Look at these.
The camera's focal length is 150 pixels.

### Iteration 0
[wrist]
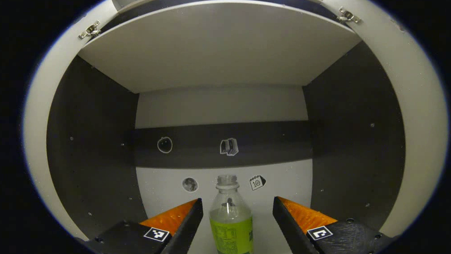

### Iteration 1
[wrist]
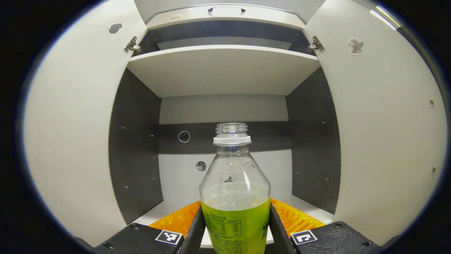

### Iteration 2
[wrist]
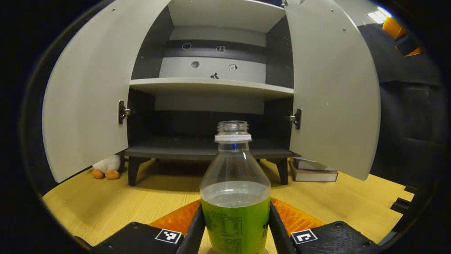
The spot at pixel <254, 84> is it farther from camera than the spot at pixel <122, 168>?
no

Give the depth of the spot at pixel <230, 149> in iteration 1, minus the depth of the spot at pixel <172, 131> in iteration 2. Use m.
-0.475 m

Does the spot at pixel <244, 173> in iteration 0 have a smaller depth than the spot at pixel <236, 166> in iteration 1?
no

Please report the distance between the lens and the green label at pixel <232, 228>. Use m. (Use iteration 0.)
0.136 m

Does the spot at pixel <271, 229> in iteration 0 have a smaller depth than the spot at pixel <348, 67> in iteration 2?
no

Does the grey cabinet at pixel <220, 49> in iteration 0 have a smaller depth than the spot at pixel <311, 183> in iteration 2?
yes

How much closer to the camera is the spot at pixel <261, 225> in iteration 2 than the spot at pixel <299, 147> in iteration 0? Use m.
0.237 m

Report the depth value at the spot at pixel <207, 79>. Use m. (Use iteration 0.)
0.324 m

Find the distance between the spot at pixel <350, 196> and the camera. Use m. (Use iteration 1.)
0.160 m

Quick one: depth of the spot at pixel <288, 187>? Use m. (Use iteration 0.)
0.312 m

